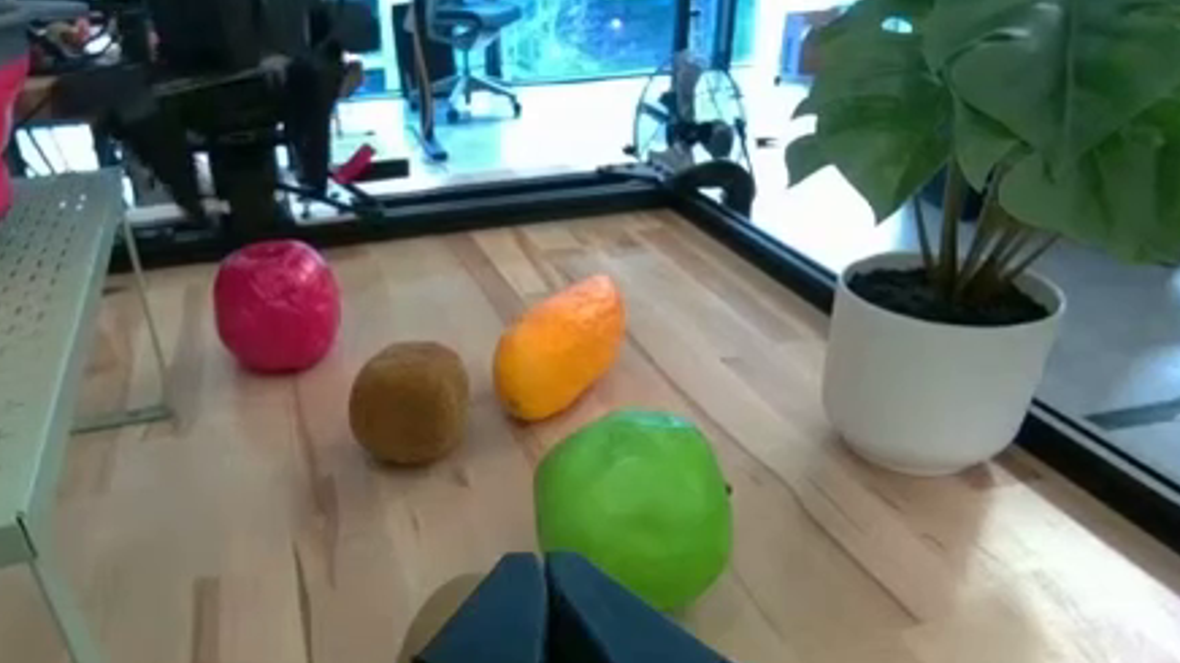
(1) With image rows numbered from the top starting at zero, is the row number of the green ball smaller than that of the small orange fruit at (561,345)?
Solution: No
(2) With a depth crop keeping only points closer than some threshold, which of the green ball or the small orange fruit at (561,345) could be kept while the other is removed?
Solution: The green ball
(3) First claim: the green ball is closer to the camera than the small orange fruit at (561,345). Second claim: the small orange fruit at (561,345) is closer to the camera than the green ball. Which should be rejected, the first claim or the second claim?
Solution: The second claim
